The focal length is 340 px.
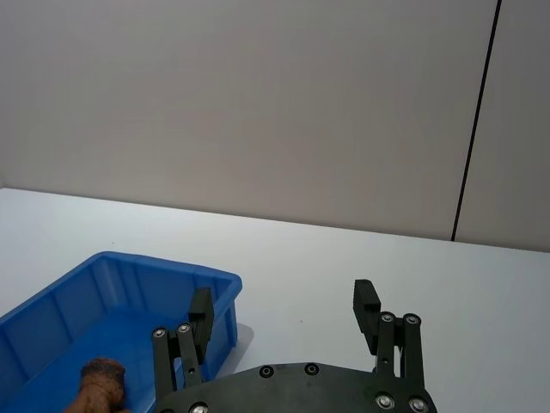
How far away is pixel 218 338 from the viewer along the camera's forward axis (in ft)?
0.995

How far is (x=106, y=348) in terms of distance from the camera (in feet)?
1.111

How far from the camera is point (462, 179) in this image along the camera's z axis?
45.9cm

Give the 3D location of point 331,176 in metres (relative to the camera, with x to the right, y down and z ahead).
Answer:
(0.089, -0.046, 0.519)

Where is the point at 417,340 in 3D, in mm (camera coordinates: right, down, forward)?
(56, 52, 132)

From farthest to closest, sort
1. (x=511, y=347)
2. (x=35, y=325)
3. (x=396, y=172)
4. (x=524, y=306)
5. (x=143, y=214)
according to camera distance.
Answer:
(x=143, y=214) → (x=396, y=172) → (x=524, y=306) → (x=511, y=347) → (x=35, y=325)

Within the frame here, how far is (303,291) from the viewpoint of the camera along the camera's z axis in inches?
16.32

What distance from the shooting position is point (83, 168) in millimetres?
673

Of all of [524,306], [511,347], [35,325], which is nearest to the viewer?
[35,325]

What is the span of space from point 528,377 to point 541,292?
5.37 inches

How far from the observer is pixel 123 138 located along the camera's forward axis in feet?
2.003

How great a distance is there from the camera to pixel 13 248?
530 mm

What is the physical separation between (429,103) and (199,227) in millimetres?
387

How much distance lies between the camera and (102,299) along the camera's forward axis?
0.376 metres

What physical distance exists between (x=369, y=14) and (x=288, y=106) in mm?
154

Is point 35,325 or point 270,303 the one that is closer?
point 35,325

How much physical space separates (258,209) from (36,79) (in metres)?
0.472

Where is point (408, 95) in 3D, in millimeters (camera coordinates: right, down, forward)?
(175, -144, 436)

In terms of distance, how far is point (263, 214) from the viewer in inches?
23.08

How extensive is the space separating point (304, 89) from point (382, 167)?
0.515 feet

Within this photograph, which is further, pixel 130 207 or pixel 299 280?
pixel 130 207

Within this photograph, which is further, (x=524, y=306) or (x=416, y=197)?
(x=416, y=197)

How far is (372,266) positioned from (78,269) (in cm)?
34.9
